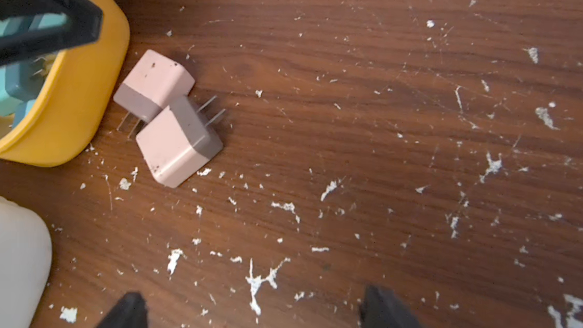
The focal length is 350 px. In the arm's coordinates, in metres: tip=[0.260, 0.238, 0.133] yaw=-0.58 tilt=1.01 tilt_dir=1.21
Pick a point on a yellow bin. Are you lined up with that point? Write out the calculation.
Yellow bin: pixel (59, 125)
Going straight down, the gripper lands at: (316, 318)
Gap right in the picture ~ -0.168 m
Gap up in the picture ~ 0.114 m
Picture right, in the arm's axes = (cos(yaw), sin(yaw)) = (cos(-0.58), sin(-0.58)) = (0.836, -0.548)
Picture up, in the arm's axes = (-sin(yaw), cos(yaw)) = (0.548, 0.836)
Move = gap right * picture right + gap up * picture up = -0.168 * (0.836, -0.548) + 0.114 * (0.548, 0.836) = (-0.078, 0.187) m
New position = tip + move = (0.260, 0.238) + (-0.078, 0.187) = (0.182, 0.425) m
Length of the move = sqrt((-0.078)**2 + 0.187**2) = 0.203 m
Lined up (within 0.02 m)? 0.203 >= 0.02, so no
